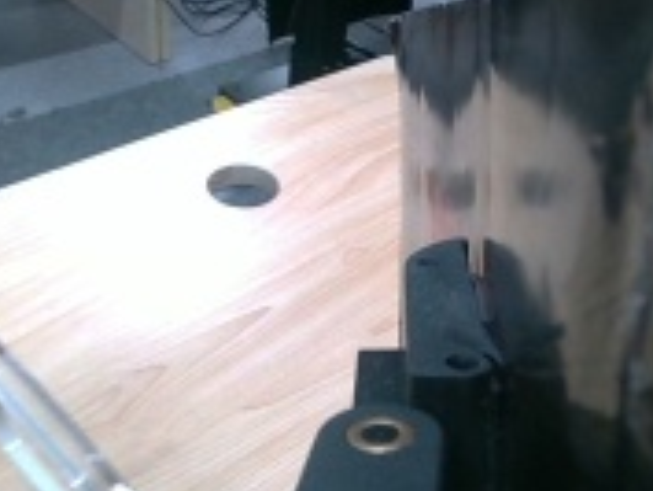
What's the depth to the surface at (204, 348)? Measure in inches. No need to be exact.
Its depth is about 18 inches.
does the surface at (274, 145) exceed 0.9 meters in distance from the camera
no
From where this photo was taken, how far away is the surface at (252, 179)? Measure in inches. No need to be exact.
The camera is 23 inches from the surface at (252, 179).
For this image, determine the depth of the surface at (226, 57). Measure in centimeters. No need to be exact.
Somewhere near 198 centimeters.
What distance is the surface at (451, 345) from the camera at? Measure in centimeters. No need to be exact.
The depth is 9 centimeters.
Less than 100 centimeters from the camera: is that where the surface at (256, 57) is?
no
